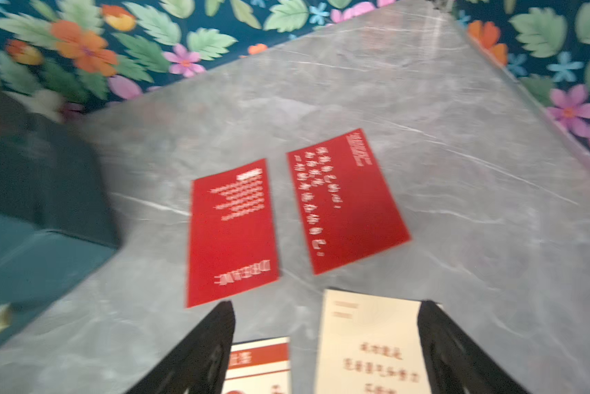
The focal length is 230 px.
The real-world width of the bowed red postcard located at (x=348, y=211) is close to 10.0cm.
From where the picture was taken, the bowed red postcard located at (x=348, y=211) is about 24.9cm away.
